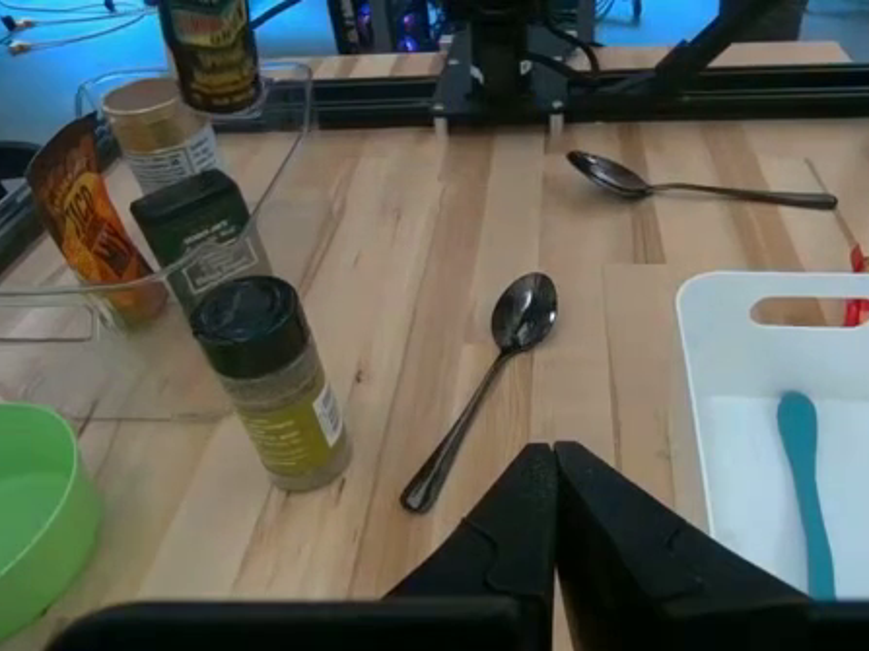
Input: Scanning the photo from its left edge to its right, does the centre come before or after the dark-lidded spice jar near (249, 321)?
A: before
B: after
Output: B
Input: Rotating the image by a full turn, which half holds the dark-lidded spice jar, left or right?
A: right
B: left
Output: B
